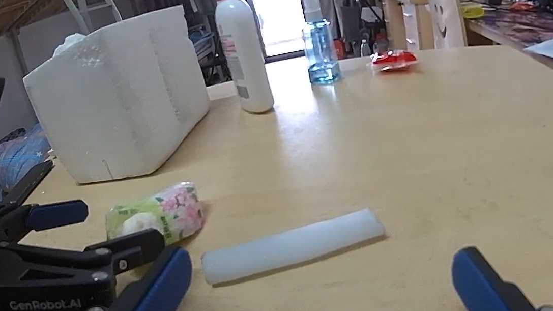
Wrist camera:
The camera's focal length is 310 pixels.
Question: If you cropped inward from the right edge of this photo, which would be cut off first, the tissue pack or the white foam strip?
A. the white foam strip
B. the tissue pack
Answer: A

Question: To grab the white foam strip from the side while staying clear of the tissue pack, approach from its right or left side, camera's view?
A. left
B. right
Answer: B

